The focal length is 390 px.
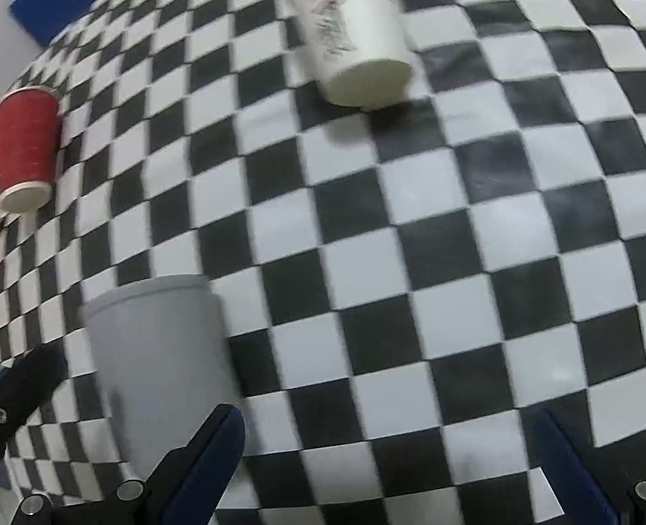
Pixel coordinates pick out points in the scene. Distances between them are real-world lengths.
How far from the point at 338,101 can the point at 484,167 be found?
0.09 meters

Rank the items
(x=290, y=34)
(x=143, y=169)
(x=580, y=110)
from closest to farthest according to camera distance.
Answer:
(x=580, y=110)
(x=290, y=34)
(x=143, y=169)

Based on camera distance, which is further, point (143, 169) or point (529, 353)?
point (143, 169)

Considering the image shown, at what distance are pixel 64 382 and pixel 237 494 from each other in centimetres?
20.4

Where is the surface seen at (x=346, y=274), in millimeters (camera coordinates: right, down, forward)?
(14, 7, 227)

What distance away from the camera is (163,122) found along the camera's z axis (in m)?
0.29

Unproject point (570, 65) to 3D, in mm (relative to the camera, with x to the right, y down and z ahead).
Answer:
(158, -140, 200)

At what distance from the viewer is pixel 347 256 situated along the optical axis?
22.8cm

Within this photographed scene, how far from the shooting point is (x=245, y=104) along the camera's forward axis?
0.27m

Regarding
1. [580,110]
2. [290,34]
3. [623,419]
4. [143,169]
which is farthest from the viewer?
[143,169]

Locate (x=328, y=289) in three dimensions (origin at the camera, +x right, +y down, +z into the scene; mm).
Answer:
(3, 16, 229)

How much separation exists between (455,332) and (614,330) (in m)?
0.10

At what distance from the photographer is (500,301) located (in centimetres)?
19.8

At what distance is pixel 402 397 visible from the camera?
20.8 cm

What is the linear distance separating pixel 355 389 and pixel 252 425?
0.243 ft

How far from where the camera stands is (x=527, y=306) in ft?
0.63

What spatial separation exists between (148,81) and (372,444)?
0.35m

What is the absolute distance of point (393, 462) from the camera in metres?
0.20

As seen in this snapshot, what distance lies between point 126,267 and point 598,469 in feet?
1.02

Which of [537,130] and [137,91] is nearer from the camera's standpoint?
[537,130]

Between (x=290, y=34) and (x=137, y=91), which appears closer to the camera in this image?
(x=290, y=34)

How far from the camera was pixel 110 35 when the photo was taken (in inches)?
13.88

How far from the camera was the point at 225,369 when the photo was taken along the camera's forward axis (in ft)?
0.70
